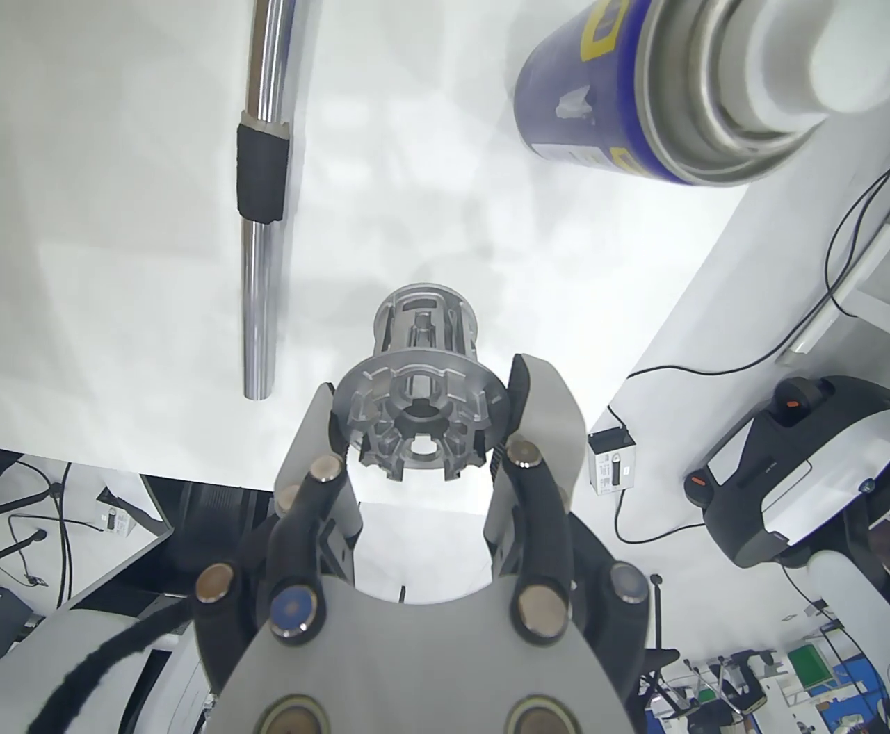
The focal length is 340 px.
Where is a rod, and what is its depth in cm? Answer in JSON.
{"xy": [259, 208], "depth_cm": 13.5}
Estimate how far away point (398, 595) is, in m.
1.42
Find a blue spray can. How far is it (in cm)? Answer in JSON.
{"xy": [626, 91], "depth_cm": 6.0}
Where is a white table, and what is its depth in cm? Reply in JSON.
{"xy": [105, 174], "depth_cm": 13.6}
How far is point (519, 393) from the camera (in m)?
0.11
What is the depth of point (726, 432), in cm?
109.7
